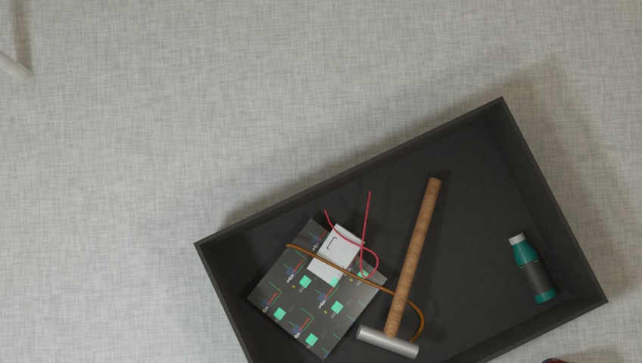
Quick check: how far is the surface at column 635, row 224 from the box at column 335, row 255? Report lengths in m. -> 0.59 m
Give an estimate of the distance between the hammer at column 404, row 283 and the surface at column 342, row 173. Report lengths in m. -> 0.24 m
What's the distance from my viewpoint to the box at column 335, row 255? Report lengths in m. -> 1.48 m
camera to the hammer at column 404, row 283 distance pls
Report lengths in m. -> 1.46 m
